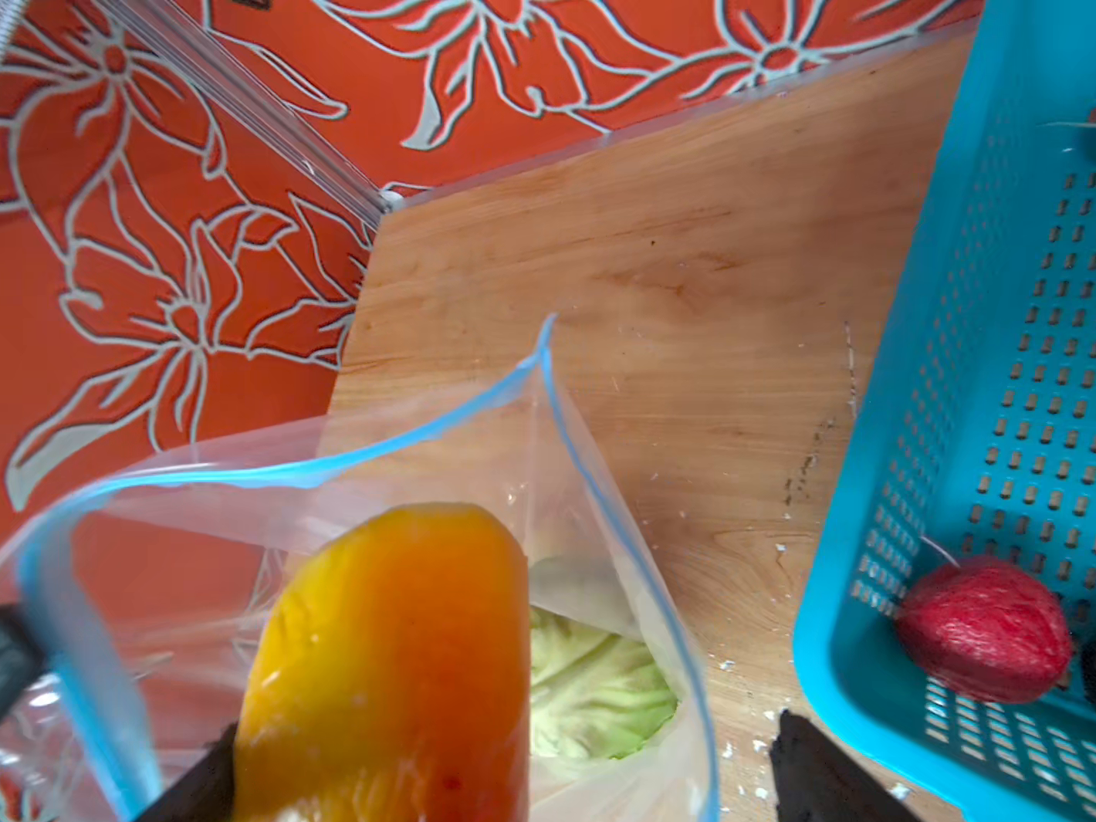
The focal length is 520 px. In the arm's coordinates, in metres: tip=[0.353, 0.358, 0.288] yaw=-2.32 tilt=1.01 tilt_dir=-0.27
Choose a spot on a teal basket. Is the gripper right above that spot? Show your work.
Teal basket: pixel (1068, 429)
Where the gripper would land: (517, 743)
Error right in the picture: about 0.147 m
Error up in the picture: about 0.115 m
Picture right, in the arm's axes = (cos(yaw), sin(yaw)) = (cos(-2.32), sin(-2.32)) = (-0.681, -0.732)
Picture up, in the arm's axes = (-sin(yaw), cos(yaw)) = (0.732, -0.681)
Move = error right * picture right + error up * picture up = 0.147 * (-0.681, -0.732) + 0.115 * (0.732, -0.681) = (-0.016, -0.186) m
Target = tip + move = (0.353, 0.358) + (-0.016, -0.186) = (0.337, 0.172) m
Length of the move = sqrt((-0.016)^2 + (-0.186)^2) = 0.187 m
Lined up (within 0.02 m)? 0.187 >= 0.02, so no
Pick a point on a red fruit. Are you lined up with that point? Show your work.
Red fruit: pixel (981, 622)
Where the gripper would land: (517, 743)
Error right in the picture: about 0.087 m
Error up in the picture: about 0.029 m
Picture right, in the arm's axes = (cos(yaw), sin(yaw)) = (cos(-2.32), sin(-2.32)) = (-0.681, -0.732)
Picture up, in the arm's axes = (-sin(yaw), cos(yaw)) = (0.732, -0.681)
Move = error right * picture right + error up * picture up = 0.087 * (-0.681, -0.732) + 0.029 * (0.732, -0.681) = (-0.038, -0.083) m
Target = tip + move = (0.353, 0.358) + (-0.038, -0.083) = (0.315, 0.275) m
Length of the move = sqrt((-0.038)^2 + (-0.083)^2) = 0.091 m
Lined up (within 0.02 m)? 0.091 >= 0.02, so no
